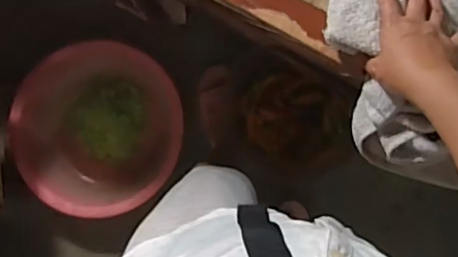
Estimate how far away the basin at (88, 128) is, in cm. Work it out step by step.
Edge pixels: (95, 40), (95, 219)
Actual span ≈ 40.1 cm
Span in the image = 219 - 40 = 179 px
Focal length ≈ 550 px
Distance from the camera = focal length * actual span / span in the image = 550 * 40.1 / 179 = 123.2 cm
